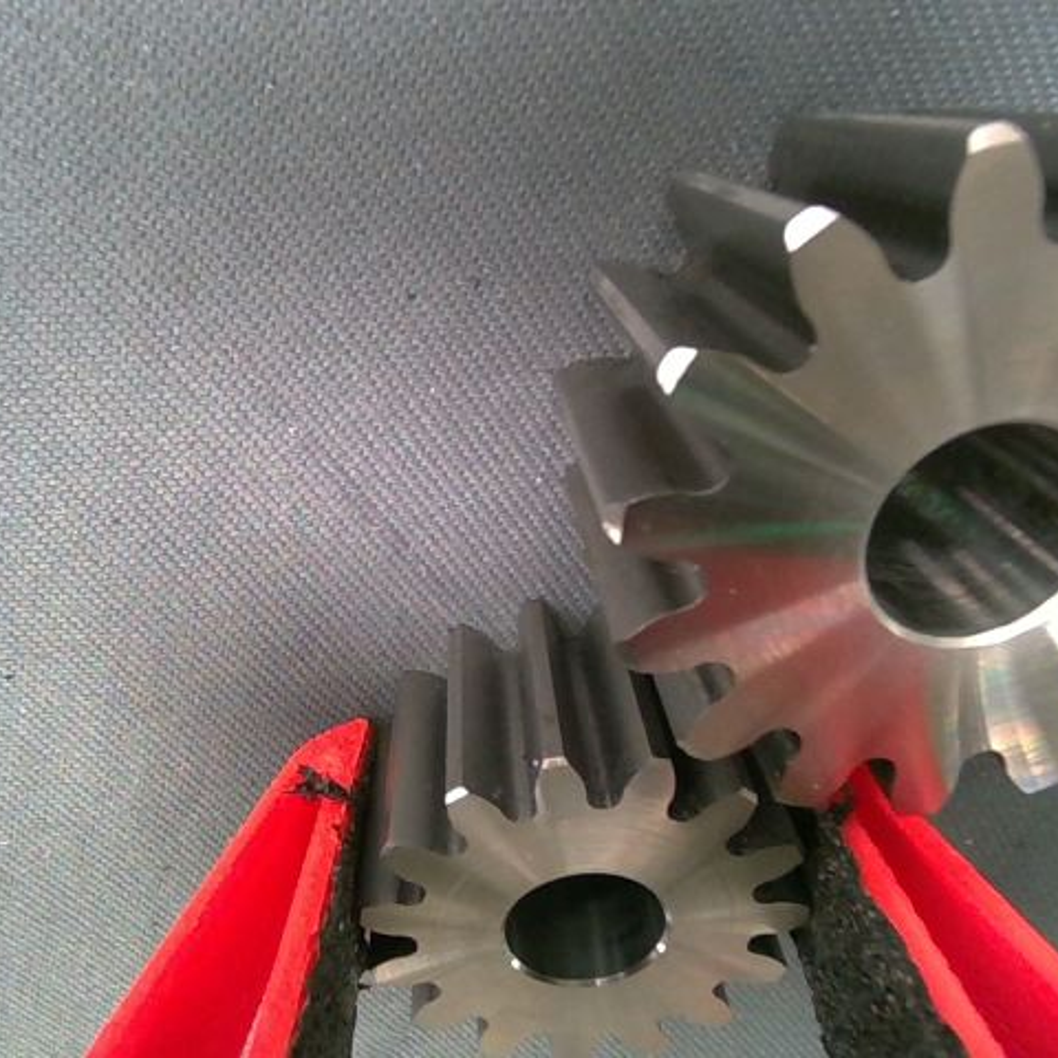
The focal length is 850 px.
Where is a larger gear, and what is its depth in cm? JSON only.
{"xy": [882, 479], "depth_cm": 5.2}
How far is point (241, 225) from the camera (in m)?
0.073
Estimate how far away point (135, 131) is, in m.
0.070
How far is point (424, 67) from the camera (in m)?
0.069
